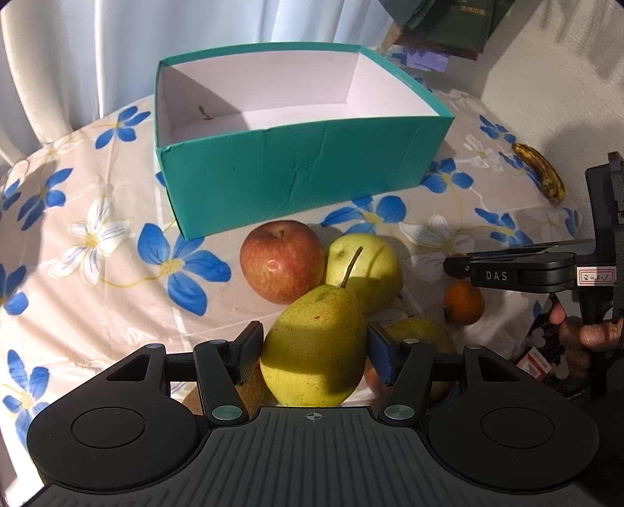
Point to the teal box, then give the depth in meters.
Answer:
[296, 176], 0.244 meters

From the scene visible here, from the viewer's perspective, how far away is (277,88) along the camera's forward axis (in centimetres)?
36.3

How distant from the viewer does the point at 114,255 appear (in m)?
0.235

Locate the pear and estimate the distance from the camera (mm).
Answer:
(314, 347), 120 mm

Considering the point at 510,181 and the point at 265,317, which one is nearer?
the point at 265,317

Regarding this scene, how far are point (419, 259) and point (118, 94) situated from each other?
1.671ft

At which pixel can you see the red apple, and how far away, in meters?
(282,261), 0.197 meters

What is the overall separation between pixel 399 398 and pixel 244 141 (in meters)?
0.184

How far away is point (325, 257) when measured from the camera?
0.228 m

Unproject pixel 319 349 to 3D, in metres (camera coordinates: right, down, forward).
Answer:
(0.003, 0.039, 0.119)

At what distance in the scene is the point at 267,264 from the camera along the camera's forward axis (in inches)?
7.81

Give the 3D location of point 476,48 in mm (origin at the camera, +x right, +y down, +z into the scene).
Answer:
(280, -358, 342)

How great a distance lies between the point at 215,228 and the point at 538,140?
2.291ft

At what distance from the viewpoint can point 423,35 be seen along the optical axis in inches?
15.29

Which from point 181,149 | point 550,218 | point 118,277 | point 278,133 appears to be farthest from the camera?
point 550,218

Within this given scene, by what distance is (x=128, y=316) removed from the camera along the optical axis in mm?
209

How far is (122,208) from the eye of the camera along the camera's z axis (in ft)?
0.867

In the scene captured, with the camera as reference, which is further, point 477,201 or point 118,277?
point 477,201

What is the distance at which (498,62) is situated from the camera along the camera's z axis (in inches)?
18.08

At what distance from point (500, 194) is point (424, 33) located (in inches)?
12.64
